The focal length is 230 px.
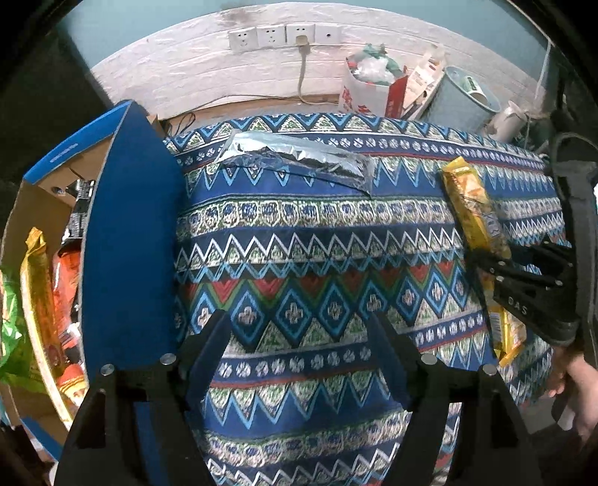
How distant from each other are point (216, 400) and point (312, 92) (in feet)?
2.910

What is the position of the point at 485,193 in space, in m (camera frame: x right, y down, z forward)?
(0.191, -0.059, 0.169)

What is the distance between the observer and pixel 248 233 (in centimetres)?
18.4

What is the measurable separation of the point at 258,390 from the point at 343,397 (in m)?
0.070

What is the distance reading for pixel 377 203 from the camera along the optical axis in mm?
212

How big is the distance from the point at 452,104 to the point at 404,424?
82.5 cm

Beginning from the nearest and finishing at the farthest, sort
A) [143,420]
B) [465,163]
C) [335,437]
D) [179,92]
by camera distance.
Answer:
1. [143,420]
2. [335,437]
3. [465,163]
4. [179,92]

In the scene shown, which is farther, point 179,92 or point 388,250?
point 179,92

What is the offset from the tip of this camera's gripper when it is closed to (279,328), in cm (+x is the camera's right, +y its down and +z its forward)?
(-1.4, 2.4, 3.9)

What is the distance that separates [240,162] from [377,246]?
146 mm

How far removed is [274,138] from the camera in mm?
186

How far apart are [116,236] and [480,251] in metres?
0.294

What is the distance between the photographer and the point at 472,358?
0.169 m

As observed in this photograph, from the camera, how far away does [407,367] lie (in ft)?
0.226

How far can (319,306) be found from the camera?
0.592ft

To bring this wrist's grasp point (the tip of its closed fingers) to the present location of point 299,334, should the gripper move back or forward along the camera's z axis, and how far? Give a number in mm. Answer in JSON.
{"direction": "forward", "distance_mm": 40}

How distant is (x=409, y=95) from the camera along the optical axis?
575 millimetres

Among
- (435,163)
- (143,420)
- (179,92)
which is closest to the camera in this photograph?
(143,420)

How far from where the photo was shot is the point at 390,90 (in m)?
0.451

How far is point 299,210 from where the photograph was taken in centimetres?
20.1

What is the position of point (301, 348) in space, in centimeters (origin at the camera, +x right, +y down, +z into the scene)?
(0.3, 7.5, 16.8)

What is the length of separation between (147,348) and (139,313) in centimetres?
2.6

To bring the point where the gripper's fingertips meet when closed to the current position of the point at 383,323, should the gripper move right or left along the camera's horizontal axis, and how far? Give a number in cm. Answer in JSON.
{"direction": "right", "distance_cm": 3.9}

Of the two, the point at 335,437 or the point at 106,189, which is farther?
the point at 335,437

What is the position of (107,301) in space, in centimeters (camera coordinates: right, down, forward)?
(-10.7, 2.8, 9.4)

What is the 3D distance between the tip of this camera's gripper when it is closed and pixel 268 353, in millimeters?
57

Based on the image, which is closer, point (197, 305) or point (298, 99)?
point (197, 305)
